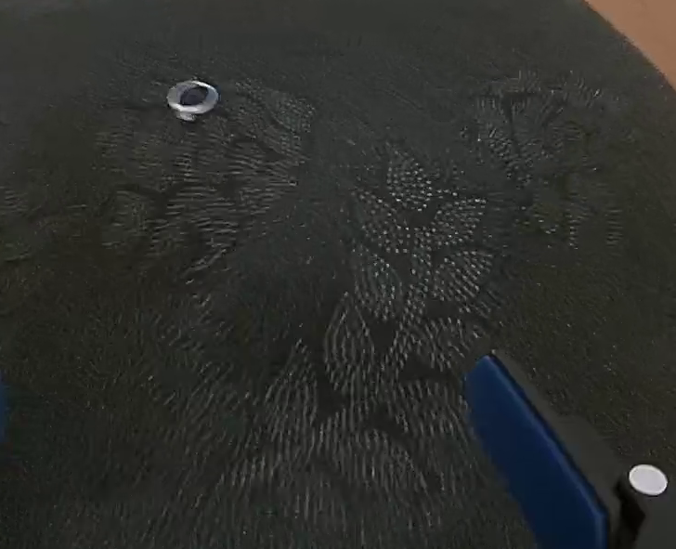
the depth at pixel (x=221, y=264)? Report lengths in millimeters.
About 199 mm.
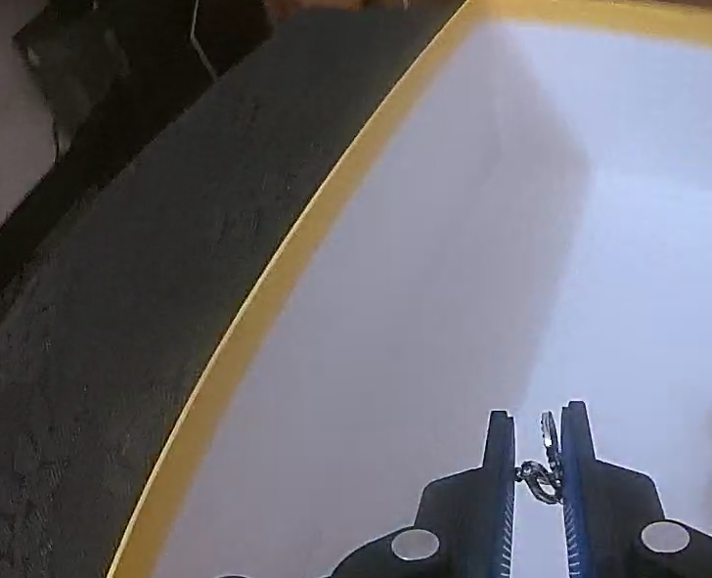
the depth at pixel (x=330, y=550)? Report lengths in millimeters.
About 226 mm.
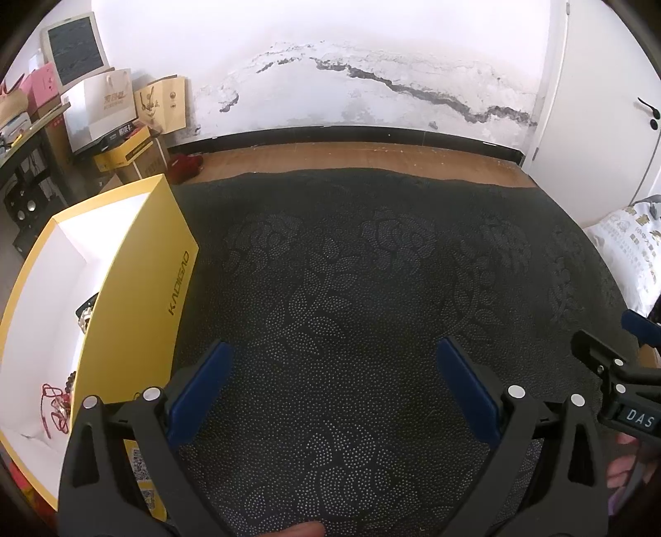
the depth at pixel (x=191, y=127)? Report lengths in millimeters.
About 1252 mm.
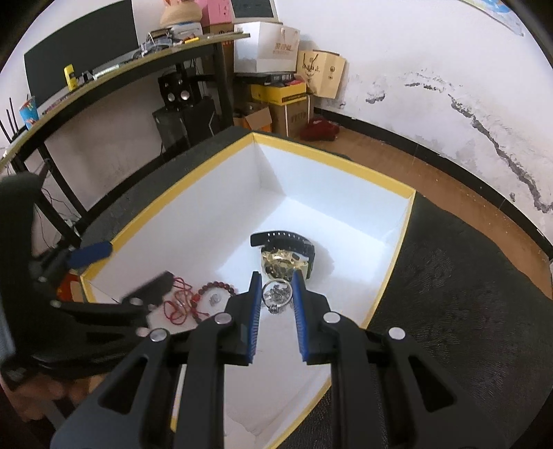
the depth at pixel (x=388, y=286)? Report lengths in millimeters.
About 247 mm.
